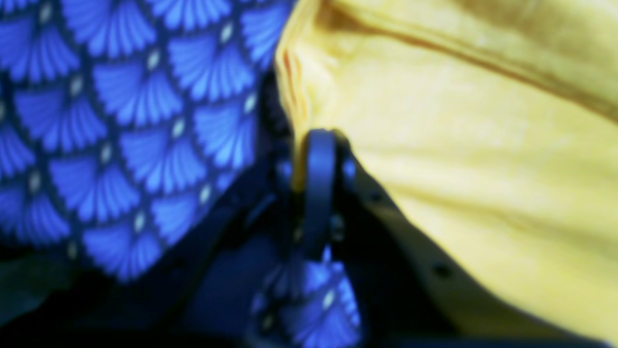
[request] Guess how far the surface at (x=126, y=84) is from the lens. Answer in centimetres. Digits only.
[reply] 11.3
[request] Tell me how far into the scene the surface at (x=158, y=117) sits, measured from the camera. Answer in centimetres. Digits only.
[reply] 11.5
[request] Less than 5.8 cm from the camera: is that where the surface at (x=219, y=122) is?
[reply] no
[request] Guess how far the surface at (x=130, y=14) is from the lens. Answer in centimetres. Digits only.
[reply] 11.1
[request] Can you estimate how far the surface at (x=20, y=233) is from the surface at (x=358, y=84)? Answer in centimetres. Digits only.
[reply] 14.0
[request] What distance separates the surface at (x=177, y=106) from the surface at (x=158, y=117)? Answer in centimetres. Digits only.
[reply] 0.8
